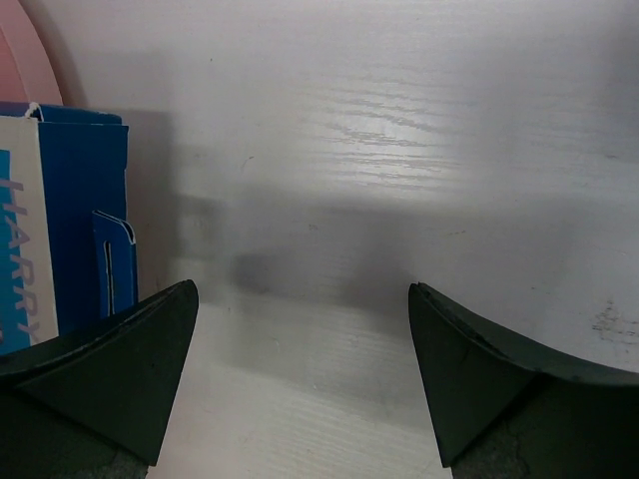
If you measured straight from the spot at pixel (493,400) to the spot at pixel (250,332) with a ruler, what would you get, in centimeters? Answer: 12.4
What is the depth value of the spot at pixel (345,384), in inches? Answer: 6.8
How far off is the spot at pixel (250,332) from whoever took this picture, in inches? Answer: 7.2
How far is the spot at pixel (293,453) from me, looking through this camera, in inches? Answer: 7.5
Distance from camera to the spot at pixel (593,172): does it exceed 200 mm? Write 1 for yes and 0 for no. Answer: 0
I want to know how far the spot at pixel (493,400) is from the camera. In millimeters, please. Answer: 79
